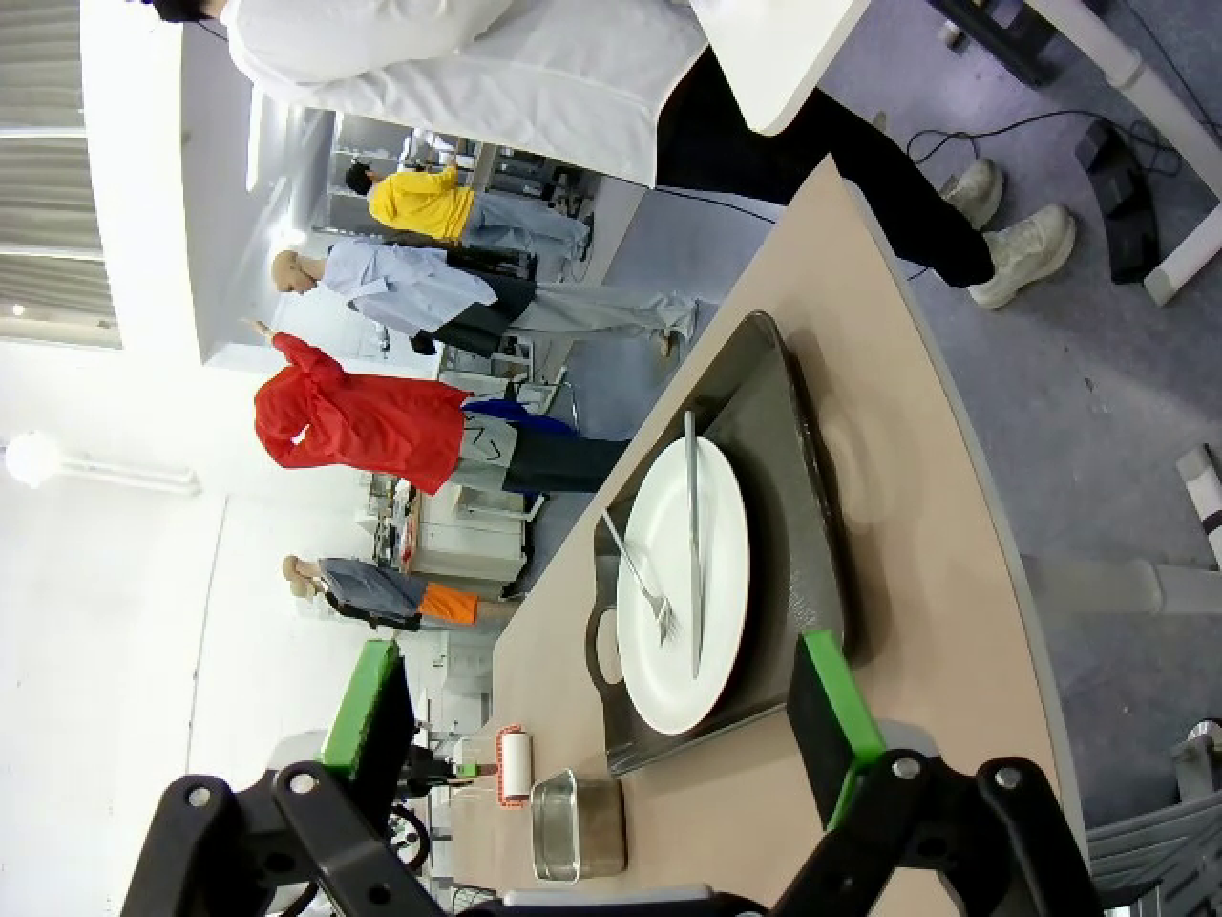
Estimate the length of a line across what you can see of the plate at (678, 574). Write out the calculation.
True size ≈ 25.0 cm
Edges: (683, 442), (683, 730)
Apparent size = 730 − 442 = 288 px
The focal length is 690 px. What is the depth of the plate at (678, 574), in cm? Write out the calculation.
Depth = focal length × true size ÷ apparent size = 690 × 25.0 ÷ 288 = 59.9 cm
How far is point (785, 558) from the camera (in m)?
0.475
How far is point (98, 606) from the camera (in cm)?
434.5
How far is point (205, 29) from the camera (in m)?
2.372
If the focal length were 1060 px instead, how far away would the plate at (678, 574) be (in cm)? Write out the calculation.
Depth = focal length × true size ÷ apparent size = 1060 × 25.0 ÷ 288 = 92.0 cm
